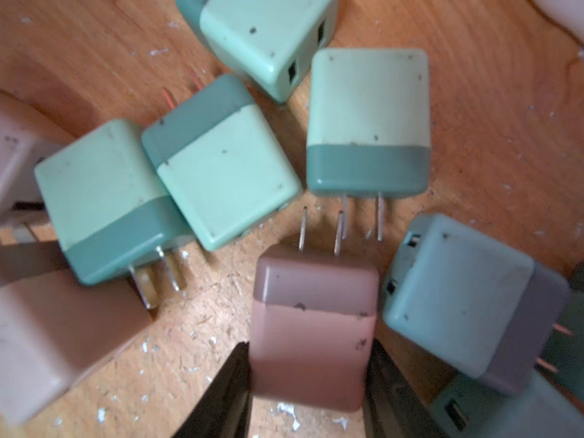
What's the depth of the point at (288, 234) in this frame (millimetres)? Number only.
108
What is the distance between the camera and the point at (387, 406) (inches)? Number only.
2.7
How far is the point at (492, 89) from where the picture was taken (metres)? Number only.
0.098
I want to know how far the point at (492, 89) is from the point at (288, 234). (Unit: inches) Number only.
4.1
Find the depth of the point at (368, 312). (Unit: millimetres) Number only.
76
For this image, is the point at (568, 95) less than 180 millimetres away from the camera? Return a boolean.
true
